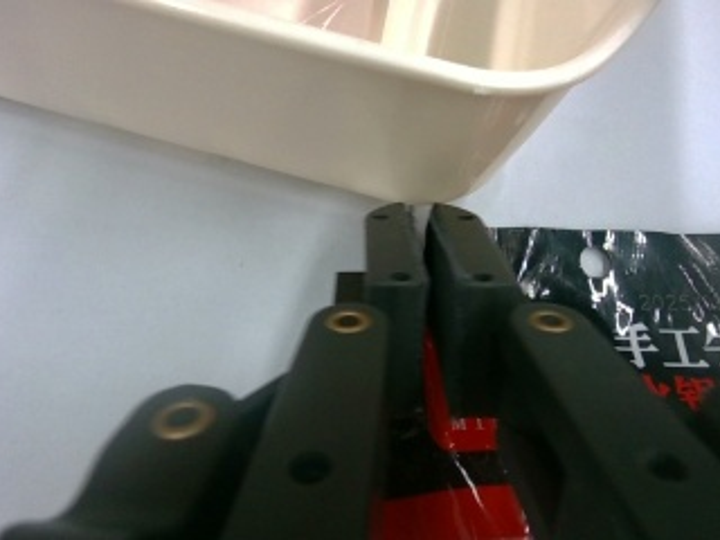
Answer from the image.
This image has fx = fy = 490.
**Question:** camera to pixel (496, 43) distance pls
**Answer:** 5.2 inches.

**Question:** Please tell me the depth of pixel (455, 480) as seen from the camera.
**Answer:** 3.1 inches.

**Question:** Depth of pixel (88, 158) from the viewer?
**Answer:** 4.4 inches.

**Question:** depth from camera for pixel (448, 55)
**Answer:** 5.2 inches.

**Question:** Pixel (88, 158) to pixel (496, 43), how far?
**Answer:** 4.2 inches.

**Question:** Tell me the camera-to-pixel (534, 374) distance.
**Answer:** 2.4 inches.

